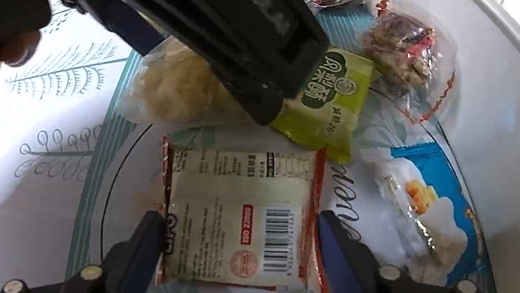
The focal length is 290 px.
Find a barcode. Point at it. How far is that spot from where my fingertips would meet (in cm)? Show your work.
Where the fingertips would meet: pixel (241, 219), depth ≈ 12.9 cm
Barcode: pixel (278, 220), depth ≈ 11.2 cm
Ahead = object depth − fingertip depth = 11.2 − 12.9 = -1.7 cm
Right of the fingertips ≈ 1.5 cm
Down from the fingertips ≈ -0.4 cm
Total distance = √(ahead² + right² + down²) = √((-1.7)² + 1.5² + (-0.4)²) = 2.3 cm
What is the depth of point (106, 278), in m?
0.069
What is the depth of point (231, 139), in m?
0.153
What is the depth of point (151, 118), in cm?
14.0
